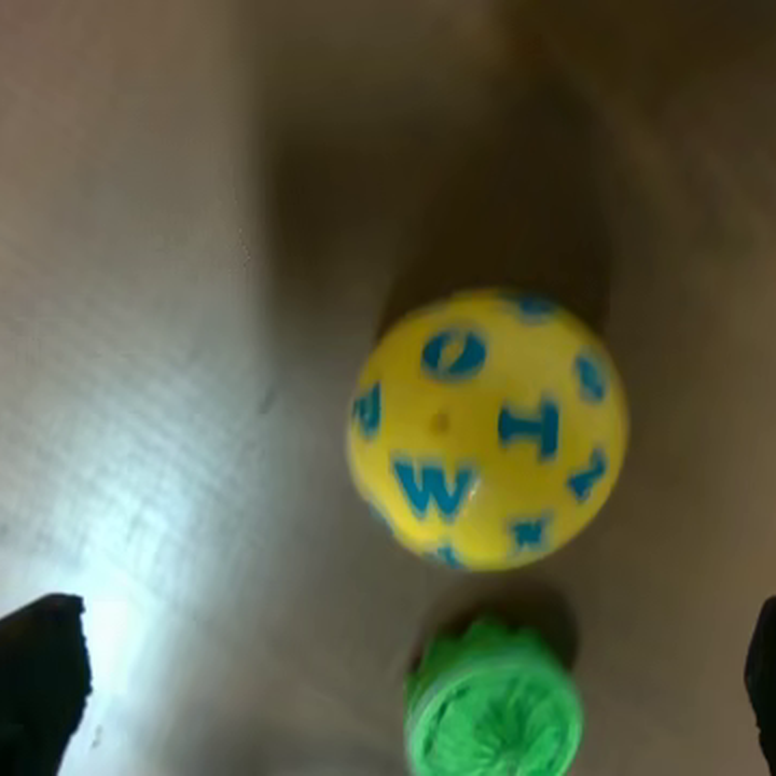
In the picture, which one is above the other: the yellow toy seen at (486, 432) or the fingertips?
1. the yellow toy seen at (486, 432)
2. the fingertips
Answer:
1. the yellow toy seen at (486, 432)
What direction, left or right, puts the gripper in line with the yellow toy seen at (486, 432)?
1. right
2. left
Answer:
1. right
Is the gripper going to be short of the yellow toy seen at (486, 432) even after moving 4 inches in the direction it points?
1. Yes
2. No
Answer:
2. No
